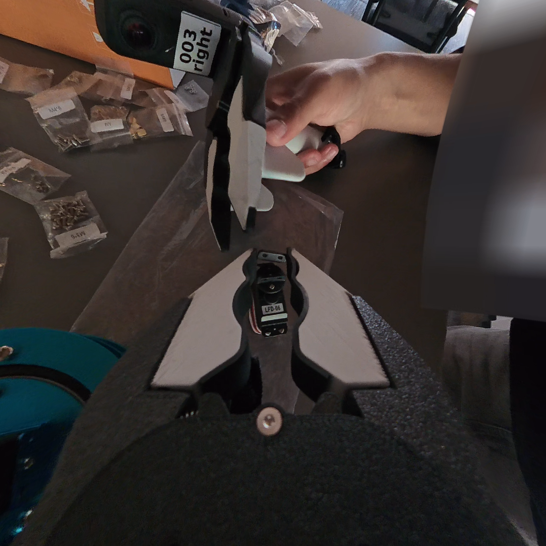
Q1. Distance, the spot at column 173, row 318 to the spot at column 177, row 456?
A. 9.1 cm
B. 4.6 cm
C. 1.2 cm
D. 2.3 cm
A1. B. 4.6 cm

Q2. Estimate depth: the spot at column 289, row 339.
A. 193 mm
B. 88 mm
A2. A. 193 mm

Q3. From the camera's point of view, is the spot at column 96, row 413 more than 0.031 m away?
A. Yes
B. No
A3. A. Yes

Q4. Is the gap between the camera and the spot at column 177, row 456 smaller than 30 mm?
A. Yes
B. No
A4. B. No

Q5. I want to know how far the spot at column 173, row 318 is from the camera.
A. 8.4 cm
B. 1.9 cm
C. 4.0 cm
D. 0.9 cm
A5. A. 8.4 cm

